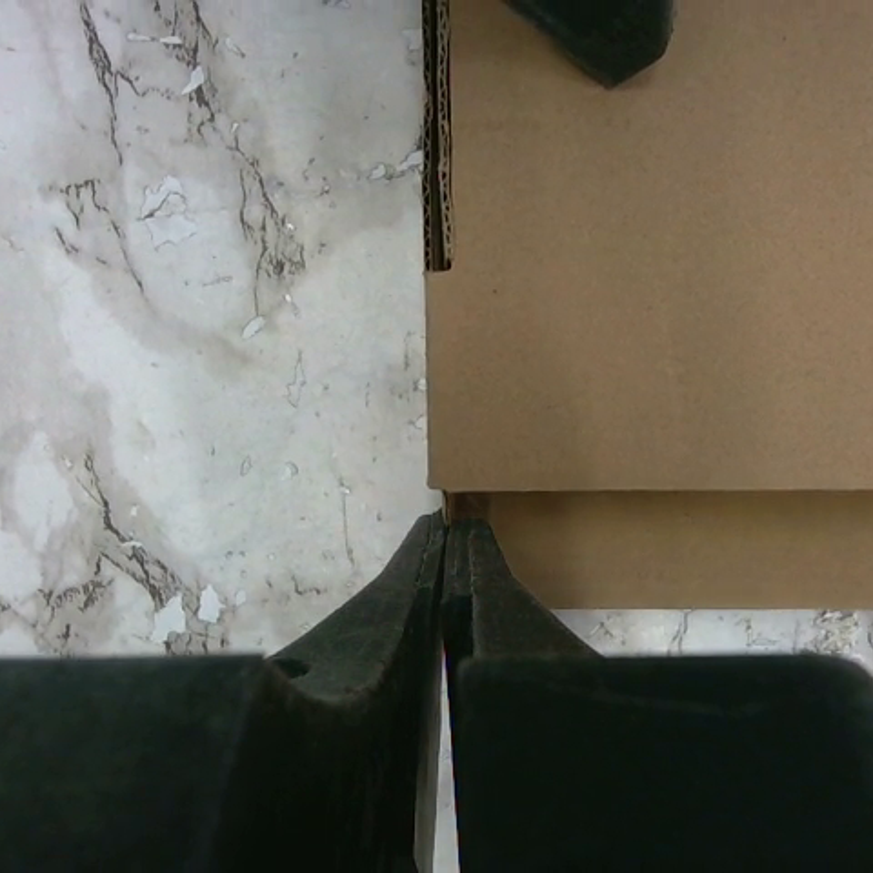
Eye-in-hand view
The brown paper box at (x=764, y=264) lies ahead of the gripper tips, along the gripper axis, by 23 millimeters.
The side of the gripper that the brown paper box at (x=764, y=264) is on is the right.
